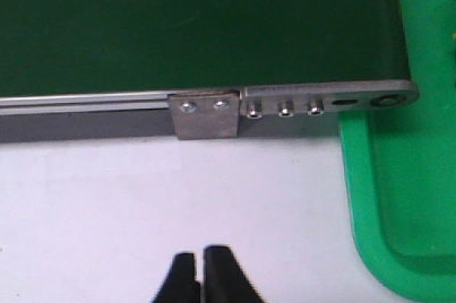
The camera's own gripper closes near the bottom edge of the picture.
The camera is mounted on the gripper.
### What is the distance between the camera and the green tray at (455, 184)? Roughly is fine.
About 0.30 metres.

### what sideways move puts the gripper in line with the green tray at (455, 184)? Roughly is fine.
0.14 metres right.

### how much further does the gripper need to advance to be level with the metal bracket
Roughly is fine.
About 0.16 metres.

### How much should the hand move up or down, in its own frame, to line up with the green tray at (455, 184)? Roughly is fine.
0.06 metres down.

